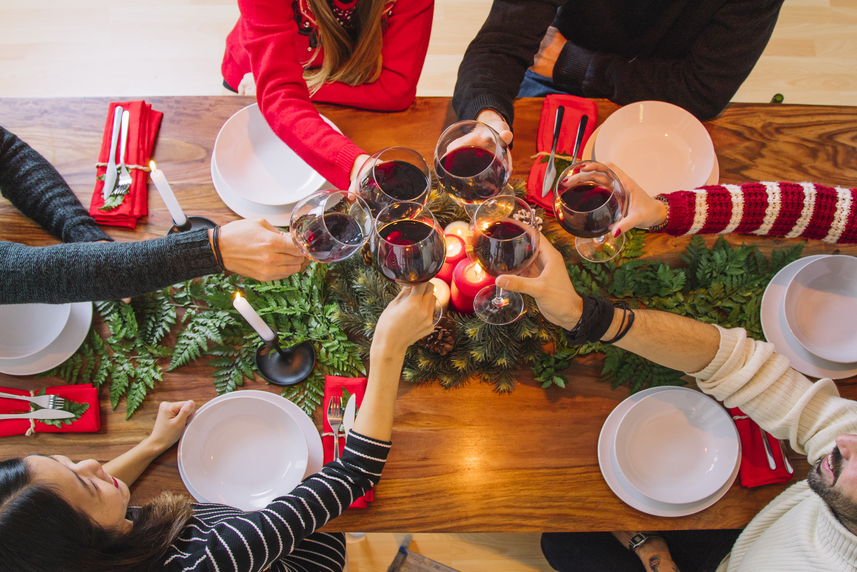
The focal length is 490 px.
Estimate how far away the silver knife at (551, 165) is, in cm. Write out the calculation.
Opposite edges: (562, 107), (545, 196)
True span across the line of sight ~ 22.6 cm
Span in the image = sqrt((562 - 545)**2 + (196 - 107)**2) = 91 px
Distance from the camera = focal length * true span / span in the image = 490 * 22.6 / 91 = 121.7 cm
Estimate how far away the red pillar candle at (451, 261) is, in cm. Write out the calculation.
Opposite edges: (457, 235), (446, 283)
True span across the line of sight ~ 11.2 cm
Span in the image = sqrt((457 - 446)**2 + (283 - 235)**2) = 49 px
Distance from the camera = focal length * true span / span in the image = 490 * 11.2 / 49 = 112.0 cm
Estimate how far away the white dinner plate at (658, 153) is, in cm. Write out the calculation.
Opposite edges: (582, 156), (716, 159)
True span across the line of sight ~ 35.0 cm
Span in the image = sqrt((716 - 582)**2 + (159 - 156)**2) = 134 px
Distance from the camera = focal length * true span / span in the image = 490 * 35.0 / 134 = 128.0 cm
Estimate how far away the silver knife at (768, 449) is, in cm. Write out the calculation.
Opposite edges: (761, 428), (773, 469)
True span across the line of sight ~ 9.6 cm
Span in the image = sqrt((773 - 761)**2 + (469 - 428)**2) = 43 px
Distance from the camera = focal length * true span / span in the image = 490 * 9.6 / 43 = 109.4 cm
